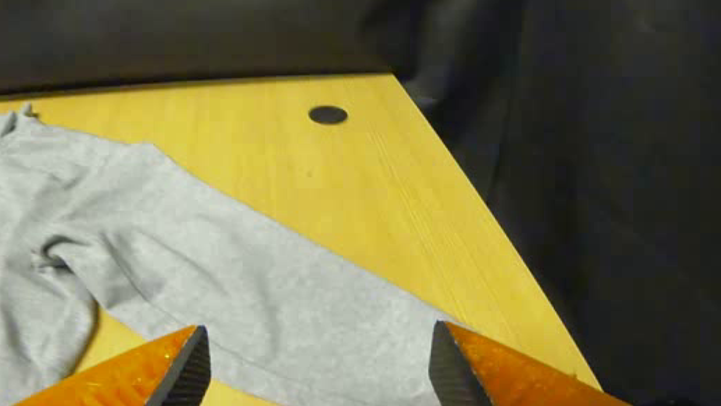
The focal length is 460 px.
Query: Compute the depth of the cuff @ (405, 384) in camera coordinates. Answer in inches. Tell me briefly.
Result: The cuff @ (405, 384) sits about 12.5 inches away.
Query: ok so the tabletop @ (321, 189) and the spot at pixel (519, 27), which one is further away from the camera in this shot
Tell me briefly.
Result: The spot at pixel (519, 27) is deeper.
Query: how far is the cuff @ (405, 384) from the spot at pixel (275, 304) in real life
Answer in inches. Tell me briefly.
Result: Close to 5.1 inches.
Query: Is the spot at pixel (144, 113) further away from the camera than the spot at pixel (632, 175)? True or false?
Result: False.
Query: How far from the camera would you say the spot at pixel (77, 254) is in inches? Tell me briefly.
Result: Approximately 13.9 inches.
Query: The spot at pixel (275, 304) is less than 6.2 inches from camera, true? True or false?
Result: False.
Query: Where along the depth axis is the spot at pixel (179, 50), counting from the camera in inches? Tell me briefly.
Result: About 24.3 inches from the camera.
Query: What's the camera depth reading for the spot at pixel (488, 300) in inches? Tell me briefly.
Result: Its depth is about 15.6 inches.
